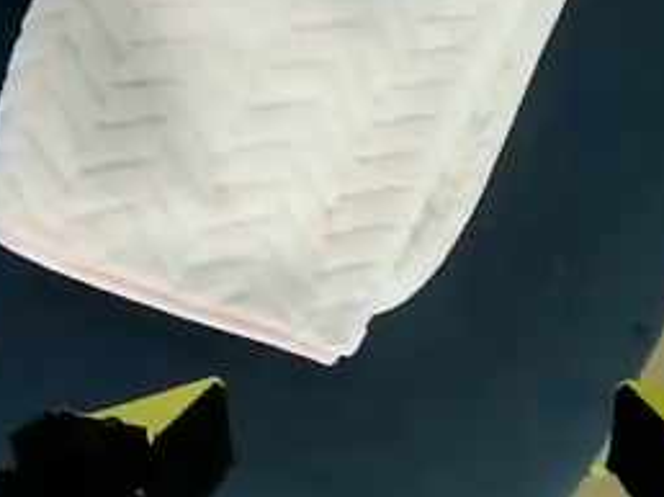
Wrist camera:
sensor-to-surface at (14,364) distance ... 8.9 inches
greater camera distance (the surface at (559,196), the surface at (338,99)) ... the surface at (559,196)
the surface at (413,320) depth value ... 10.8 inches
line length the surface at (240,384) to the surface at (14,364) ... 4.5 inches
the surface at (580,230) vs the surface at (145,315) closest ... the surface at (145,315)
